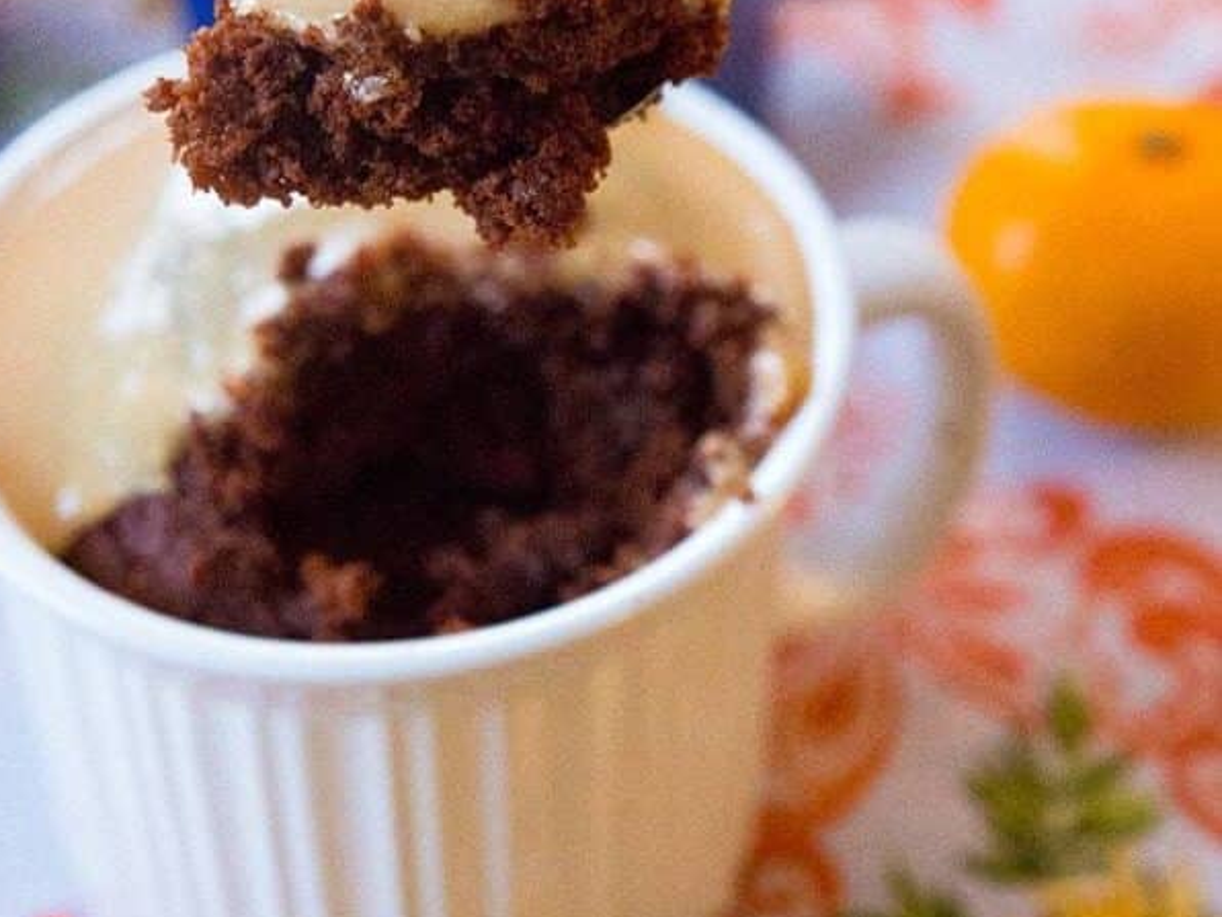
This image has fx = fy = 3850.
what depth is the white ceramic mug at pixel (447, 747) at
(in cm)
That's 37.1 centimetres.

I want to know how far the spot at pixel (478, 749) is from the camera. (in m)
0.372 metres from the camera.

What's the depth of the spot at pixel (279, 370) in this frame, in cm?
Approximately 39.4 centimetres.

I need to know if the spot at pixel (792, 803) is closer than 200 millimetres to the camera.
nope

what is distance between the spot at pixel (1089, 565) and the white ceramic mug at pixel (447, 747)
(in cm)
I get 11.0 centimetres.

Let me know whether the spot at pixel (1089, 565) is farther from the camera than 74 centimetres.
nope

